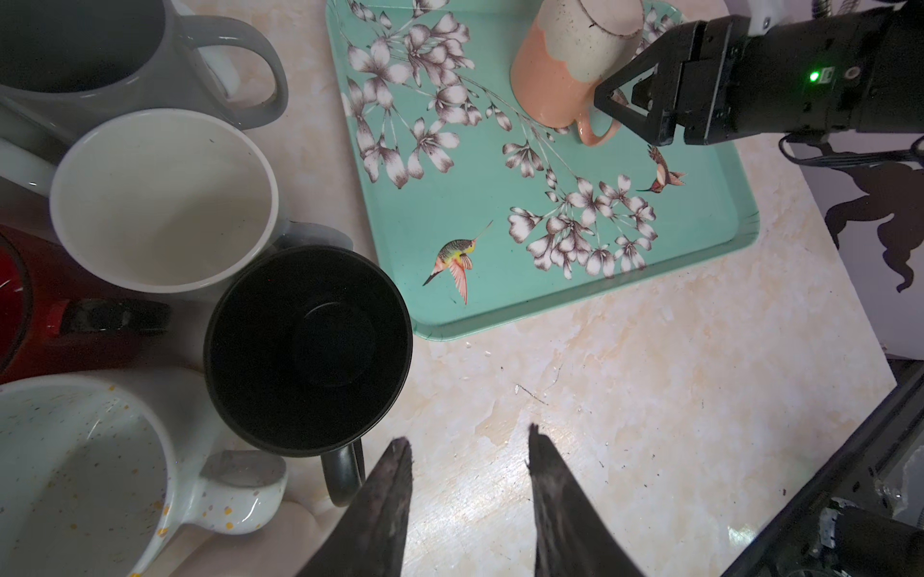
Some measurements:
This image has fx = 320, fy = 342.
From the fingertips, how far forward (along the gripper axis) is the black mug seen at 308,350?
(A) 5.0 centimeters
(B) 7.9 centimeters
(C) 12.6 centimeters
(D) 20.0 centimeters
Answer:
C
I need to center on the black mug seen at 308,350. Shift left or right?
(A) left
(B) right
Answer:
A
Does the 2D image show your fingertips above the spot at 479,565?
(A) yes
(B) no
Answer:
A
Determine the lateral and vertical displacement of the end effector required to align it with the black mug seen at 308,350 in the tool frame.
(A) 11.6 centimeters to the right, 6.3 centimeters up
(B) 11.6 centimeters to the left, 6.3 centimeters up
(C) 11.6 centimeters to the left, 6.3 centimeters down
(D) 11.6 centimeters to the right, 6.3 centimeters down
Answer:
C
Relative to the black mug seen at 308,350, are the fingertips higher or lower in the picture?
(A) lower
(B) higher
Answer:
A
